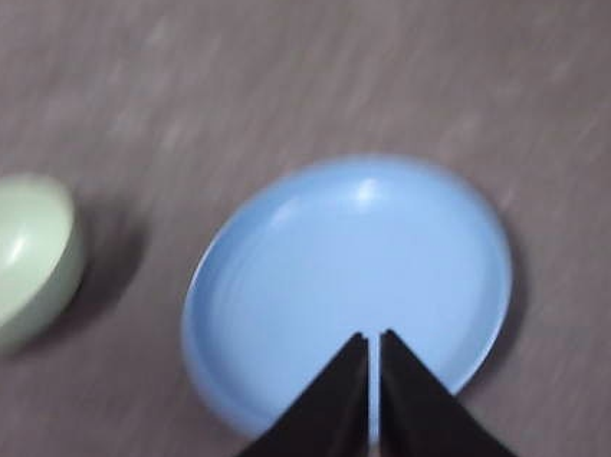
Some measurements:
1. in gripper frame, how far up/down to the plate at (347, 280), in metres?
It's 0.132 metres down in the gripper's frame.
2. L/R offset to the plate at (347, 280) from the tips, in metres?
Around 0.016 metres to the left.
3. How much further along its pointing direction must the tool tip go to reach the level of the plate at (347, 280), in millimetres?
Approx. 271 millimetres.
